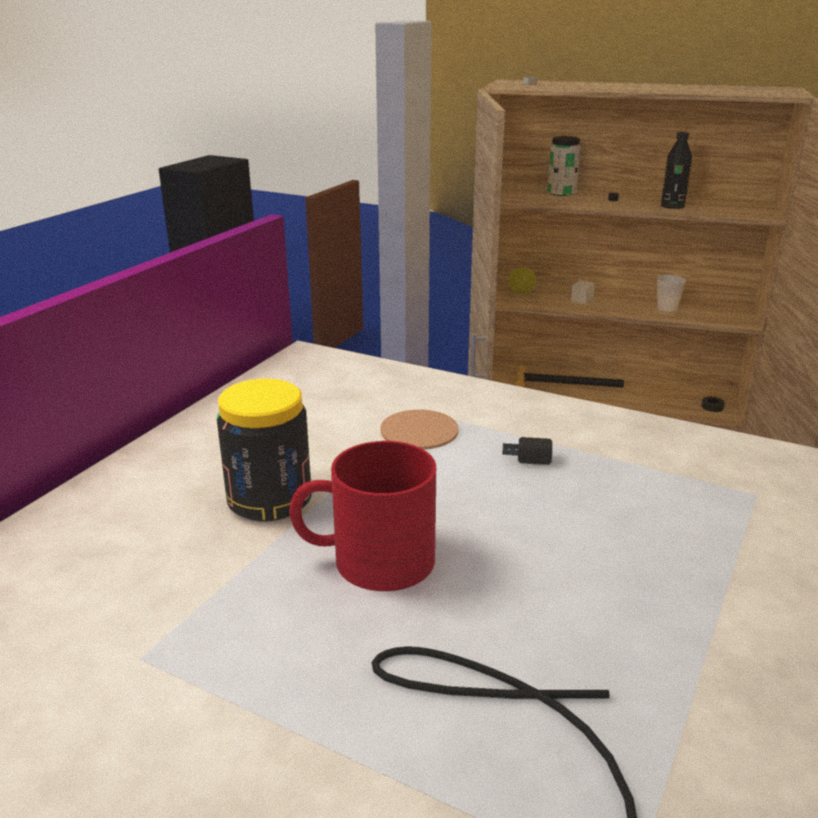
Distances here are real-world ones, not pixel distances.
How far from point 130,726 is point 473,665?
9.58 inches

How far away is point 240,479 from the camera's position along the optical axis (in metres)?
0.759

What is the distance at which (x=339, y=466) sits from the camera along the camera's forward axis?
704 mm

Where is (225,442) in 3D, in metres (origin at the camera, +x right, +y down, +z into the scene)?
(-0.166, 0.030, 0.750)

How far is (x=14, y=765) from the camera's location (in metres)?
0.539

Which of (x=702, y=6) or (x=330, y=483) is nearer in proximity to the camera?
(x=330, y=483)

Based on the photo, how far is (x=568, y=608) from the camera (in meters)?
0.673

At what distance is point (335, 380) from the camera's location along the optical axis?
1059 mm

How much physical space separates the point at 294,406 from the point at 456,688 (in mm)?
289

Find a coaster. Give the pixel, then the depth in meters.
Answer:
[420,428], 0.936 meters

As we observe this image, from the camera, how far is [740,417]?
2.335 m

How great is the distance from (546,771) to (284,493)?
34.8 cm

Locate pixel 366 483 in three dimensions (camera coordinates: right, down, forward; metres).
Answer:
(-0.038, 0.067, 0.738)

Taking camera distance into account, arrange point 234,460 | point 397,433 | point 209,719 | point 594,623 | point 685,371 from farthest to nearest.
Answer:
point 685,371 > point 397,433 > point 234,460 > point 594,623 > point 209,719

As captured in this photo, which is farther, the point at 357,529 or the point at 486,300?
the point at 486,300

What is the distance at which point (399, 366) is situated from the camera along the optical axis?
1.099 m

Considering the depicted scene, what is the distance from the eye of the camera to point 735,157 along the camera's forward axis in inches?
86.39

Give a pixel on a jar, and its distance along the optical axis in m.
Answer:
[262,447], 0.739 m

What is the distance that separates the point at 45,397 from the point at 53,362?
36 millimetres
